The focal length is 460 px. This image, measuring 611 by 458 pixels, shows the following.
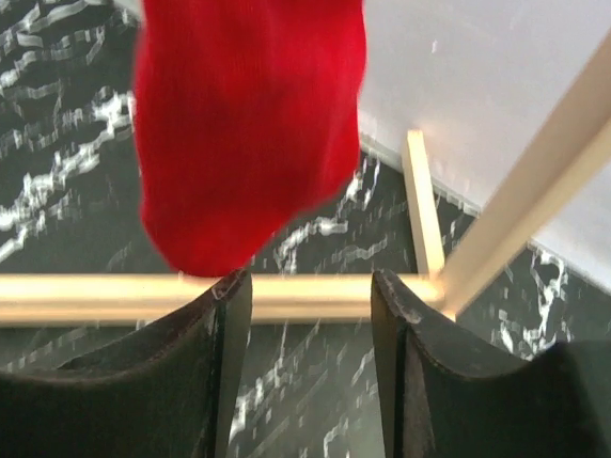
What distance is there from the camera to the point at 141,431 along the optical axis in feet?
0.217

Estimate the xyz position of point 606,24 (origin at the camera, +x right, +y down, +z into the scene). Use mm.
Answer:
(154, -105, 225)

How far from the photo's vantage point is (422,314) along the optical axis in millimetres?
101

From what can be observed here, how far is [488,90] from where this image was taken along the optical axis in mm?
293

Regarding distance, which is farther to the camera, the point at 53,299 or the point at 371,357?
the point at 371,357

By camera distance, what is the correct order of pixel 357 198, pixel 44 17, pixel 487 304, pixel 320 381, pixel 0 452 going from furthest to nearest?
pixel 44 17 > pixel 357 198 > pixel 487 304 > pixel 320 381 > pixel 0 452

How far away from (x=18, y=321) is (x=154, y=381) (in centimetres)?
26.4

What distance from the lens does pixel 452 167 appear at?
35.2 centimetres

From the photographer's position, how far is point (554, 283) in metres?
0.319

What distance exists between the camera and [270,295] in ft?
0.856

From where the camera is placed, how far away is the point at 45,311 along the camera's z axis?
0.902 ft

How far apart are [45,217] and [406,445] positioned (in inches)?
12.34

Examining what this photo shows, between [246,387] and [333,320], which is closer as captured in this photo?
[246,387]

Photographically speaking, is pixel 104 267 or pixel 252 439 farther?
pixel 104 267

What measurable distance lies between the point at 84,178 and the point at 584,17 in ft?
1.096

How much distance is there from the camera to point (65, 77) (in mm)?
391

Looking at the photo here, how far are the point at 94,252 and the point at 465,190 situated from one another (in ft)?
0.889

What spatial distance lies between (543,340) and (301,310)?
16.3 cm

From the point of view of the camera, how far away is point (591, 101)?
13.2 centimetres

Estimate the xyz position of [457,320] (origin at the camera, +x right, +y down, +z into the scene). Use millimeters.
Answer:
(102, 61, 303)

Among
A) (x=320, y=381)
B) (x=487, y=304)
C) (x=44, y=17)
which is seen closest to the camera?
(x=320, y=381)

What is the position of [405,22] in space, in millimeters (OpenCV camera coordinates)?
(66, -136, 300)

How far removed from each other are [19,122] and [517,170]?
36.2 centimetres
